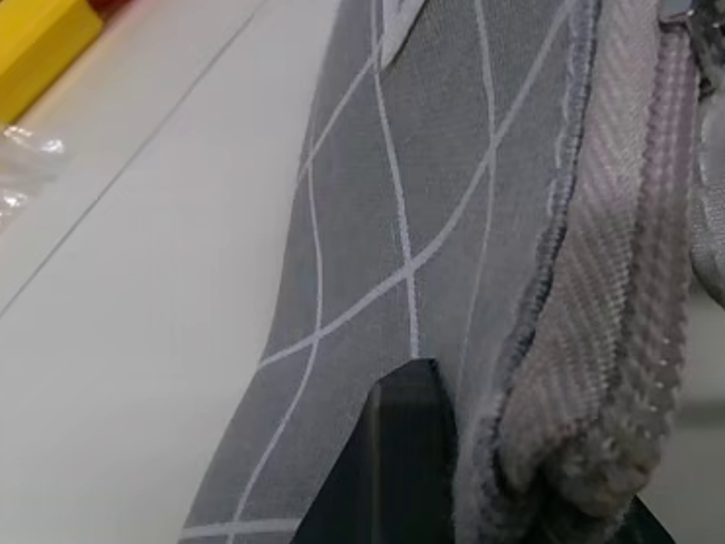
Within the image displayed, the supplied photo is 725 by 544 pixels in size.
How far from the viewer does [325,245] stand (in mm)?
158

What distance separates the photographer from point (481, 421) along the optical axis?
0.203 ft

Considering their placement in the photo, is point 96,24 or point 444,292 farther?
point 96,24

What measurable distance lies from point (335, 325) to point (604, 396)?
8.4cm

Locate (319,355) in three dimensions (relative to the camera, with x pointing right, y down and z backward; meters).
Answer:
(-0.008, 0.015, -0.136)

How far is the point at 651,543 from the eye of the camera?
0.062 metres

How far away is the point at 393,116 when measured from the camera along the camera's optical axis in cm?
13.6

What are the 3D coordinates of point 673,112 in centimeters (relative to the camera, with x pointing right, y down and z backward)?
(2.5, -1.3, -6.3)

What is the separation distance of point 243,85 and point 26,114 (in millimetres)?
189

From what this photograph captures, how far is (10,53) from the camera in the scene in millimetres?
399

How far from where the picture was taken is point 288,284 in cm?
17.6

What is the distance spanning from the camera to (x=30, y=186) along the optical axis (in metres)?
0.340

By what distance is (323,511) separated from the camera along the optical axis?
0.068 m

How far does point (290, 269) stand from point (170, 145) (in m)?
0.134

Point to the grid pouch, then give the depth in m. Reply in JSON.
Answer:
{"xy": [428, 188], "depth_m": 0.118}

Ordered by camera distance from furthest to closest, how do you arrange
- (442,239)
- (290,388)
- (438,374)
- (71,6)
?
(71,6)
(290,388)
(442,239)
(438,374)

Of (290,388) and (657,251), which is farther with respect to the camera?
(290,388)

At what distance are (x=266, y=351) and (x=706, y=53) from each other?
11.5 centimetres
